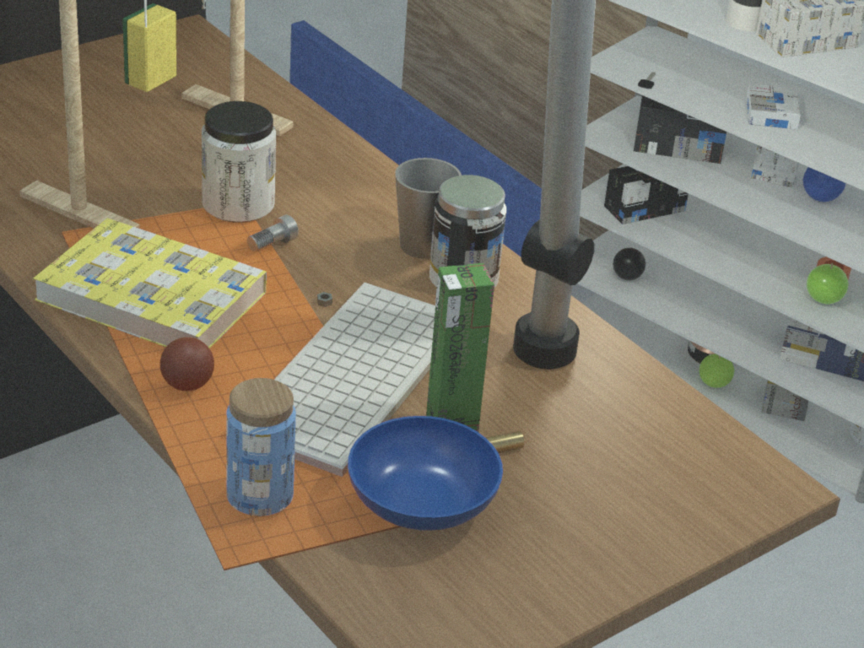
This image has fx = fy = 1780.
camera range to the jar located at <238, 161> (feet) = 6.8
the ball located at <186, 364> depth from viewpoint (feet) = 6.0
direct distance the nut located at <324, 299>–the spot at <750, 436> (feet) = 1.6
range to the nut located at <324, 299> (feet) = 6.6
